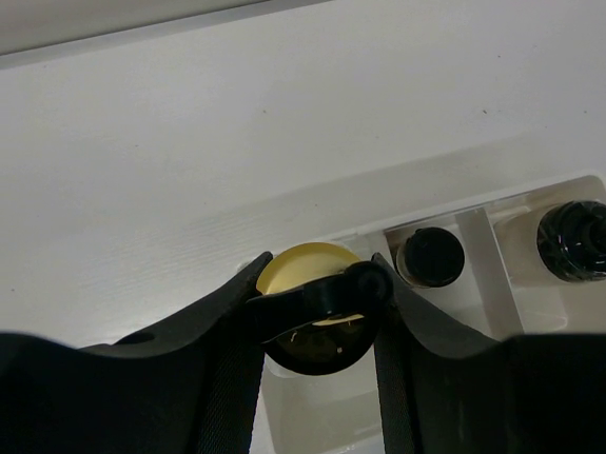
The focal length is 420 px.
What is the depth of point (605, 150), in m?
0.42
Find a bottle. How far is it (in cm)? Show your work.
Location: (574, 240)
Endpoints: (566, 204), (584, 282)
Apparent size = √((584 − 566)² + (282 − 204)²) = 80 px
Actual size ≈ 5.5 cm
Distance from the camera = focal length × actual size ÷ apparent size = 420 × 5.5 ÷ 80 = 28.9 cm
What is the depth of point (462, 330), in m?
0.08
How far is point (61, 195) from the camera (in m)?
0.38
